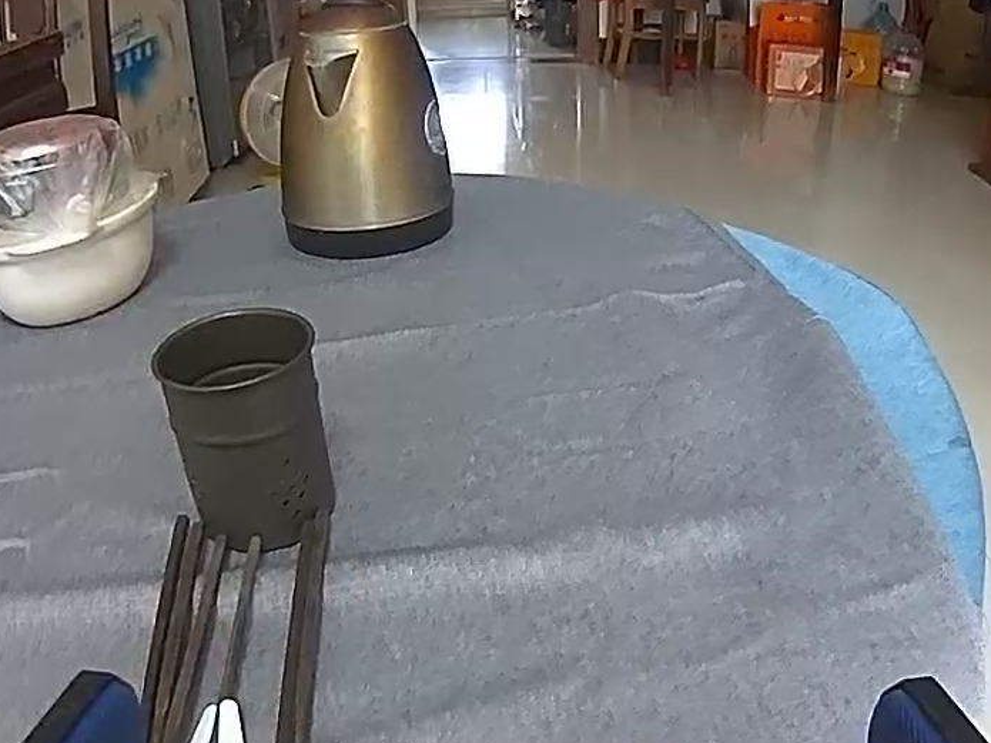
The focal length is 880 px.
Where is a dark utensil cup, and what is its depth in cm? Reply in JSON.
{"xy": [235, 455], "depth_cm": 39.4}
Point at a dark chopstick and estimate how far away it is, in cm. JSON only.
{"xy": [243, 616], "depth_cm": 38.6}
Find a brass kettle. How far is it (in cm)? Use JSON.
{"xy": [361, 134], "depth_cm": 68.3}
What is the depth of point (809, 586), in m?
0.39
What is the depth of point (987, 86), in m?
3.85
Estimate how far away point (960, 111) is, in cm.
370.3
